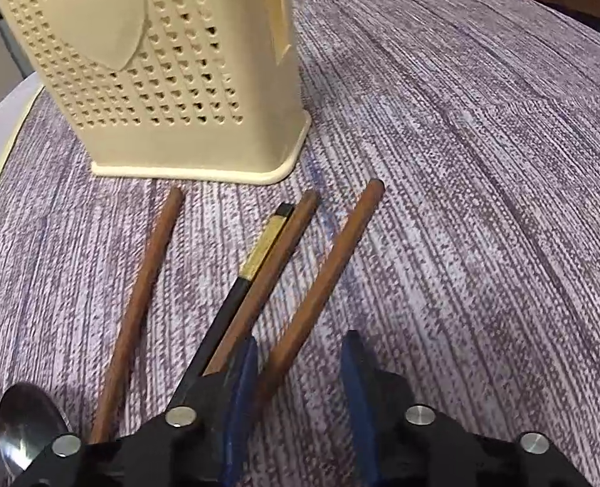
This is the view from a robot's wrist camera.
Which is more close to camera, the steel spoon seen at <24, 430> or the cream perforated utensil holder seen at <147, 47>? steel spoon
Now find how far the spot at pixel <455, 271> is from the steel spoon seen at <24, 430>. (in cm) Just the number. 17.2
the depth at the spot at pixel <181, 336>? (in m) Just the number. 0.140
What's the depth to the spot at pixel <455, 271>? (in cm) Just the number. 14.1
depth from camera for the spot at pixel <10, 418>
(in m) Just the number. 0.101
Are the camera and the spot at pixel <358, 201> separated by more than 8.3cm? Yes
